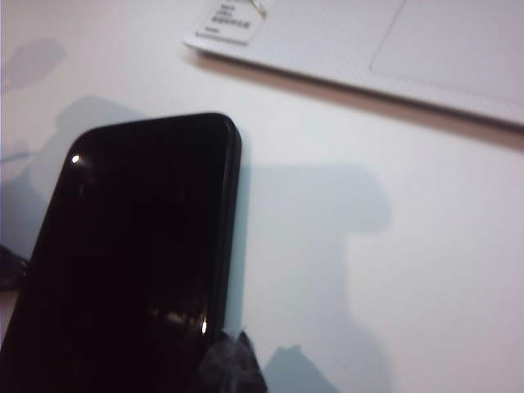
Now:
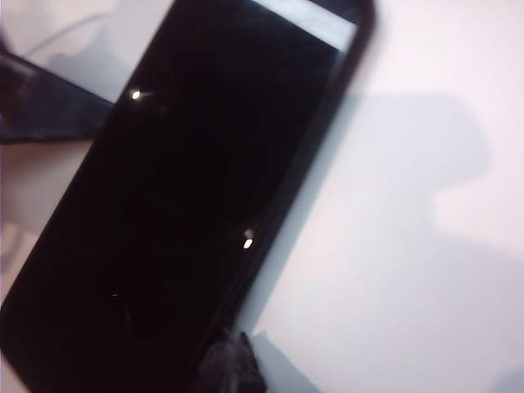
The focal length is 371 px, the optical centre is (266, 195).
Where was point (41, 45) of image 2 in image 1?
out of view
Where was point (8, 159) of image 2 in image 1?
out of view
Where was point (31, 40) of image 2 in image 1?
out of view
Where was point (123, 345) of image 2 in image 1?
out of view
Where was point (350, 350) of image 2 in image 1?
out of view
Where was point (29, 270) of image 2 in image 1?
out of view
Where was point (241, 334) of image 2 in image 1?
on the gripper
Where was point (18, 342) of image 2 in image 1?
out of view
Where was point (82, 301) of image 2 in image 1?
out of view
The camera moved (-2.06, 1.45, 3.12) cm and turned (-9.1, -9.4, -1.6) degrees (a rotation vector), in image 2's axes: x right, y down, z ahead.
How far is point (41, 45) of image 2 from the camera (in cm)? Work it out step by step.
Match in image 1: out of view, so can't triangulate
Depth ≈ 19.6 cm
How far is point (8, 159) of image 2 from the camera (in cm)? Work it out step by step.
Match in image 1: out of view, so can't triangulate
Depth ≈ 17.9 cm
